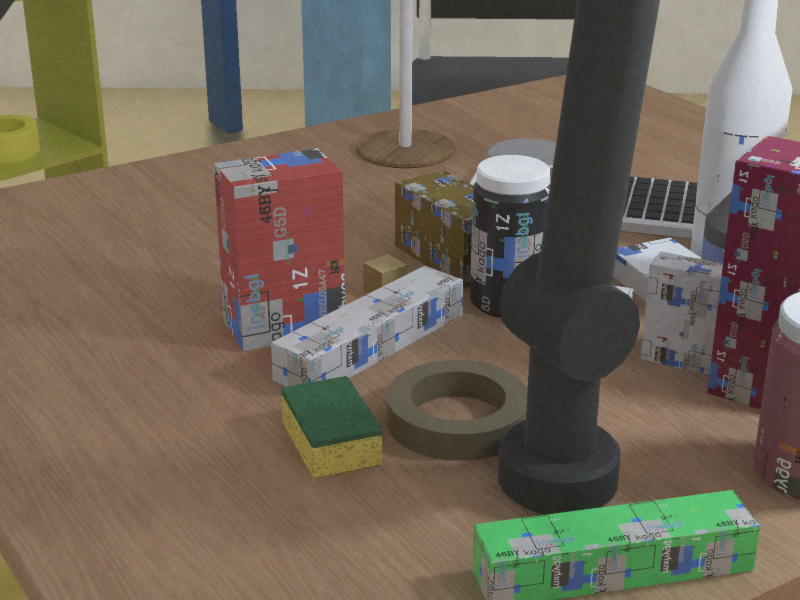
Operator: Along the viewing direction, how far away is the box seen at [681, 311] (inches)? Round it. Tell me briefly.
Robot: About 44 inches.
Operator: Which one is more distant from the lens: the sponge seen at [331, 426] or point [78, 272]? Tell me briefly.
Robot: Looks like point [78, 272].
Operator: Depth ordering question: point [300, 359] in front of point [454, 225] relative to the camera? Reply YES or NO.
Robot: YES
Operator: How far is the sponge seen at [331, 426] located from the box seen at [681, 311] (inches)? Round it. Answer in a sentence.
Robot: I'd say 13 inches.
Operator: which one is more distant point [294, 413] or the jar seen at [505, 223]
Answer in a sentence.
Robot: The jar seen at [505, 223] is more distant.
